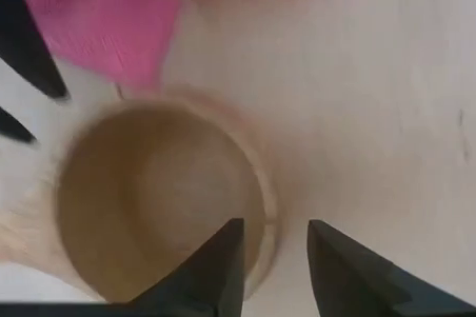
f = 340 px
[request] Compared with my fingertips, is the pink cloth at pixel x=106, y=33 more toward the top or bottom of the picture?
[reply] The pink cloth at pixel x=106, y=33 is nearer the top of the picture than the fingertips.
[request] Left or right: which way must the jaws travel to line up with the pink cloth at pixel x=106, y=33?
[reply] Looks like left.
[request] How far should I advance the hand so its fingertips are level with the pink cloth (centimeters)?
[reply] Roughly 10.5 centimeters.
